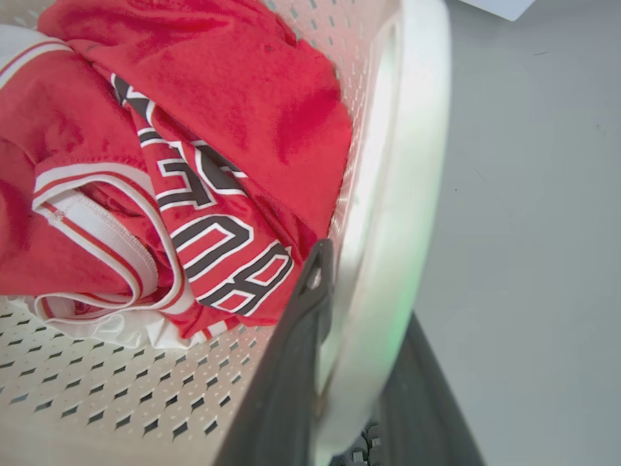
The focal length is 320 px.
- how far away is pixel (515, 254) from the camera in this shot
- 38.9 cm
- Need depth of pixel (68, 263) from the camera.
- 18.6 cm
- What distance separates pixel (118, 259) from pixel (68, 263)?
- 3.0 cm
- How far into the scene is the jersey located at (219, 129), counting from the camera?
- 16.1 cm
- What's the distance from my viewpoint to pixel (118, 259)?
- 18.2 cm
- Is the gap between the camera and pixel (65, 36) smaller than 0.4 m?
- yep
